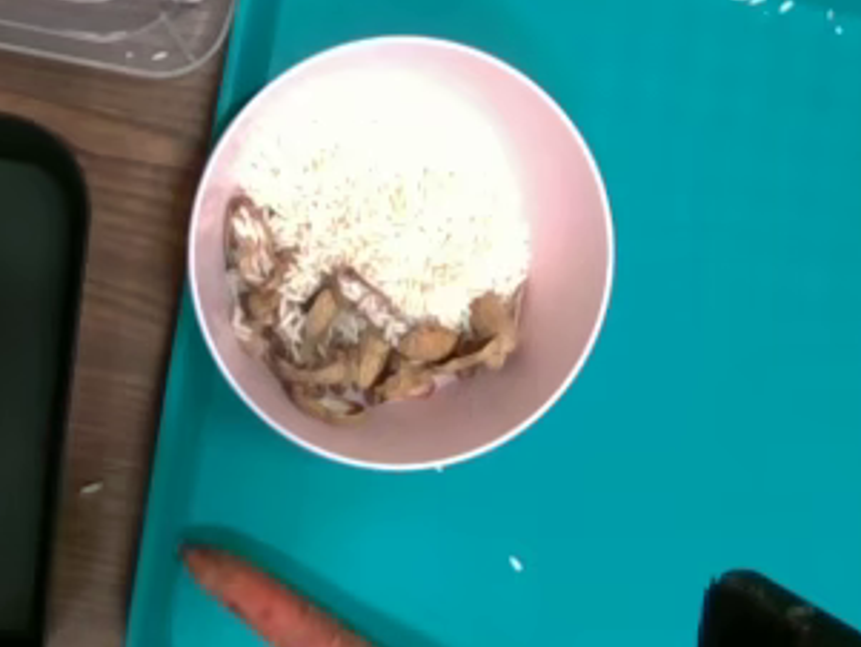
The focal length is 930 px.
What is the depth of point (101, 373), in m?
0.296
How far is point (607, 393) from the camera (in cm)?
31.6
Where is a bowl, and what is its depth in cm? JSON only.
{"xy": [439, 430], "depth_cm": 27.4}
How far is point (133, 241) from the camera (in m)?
0.296
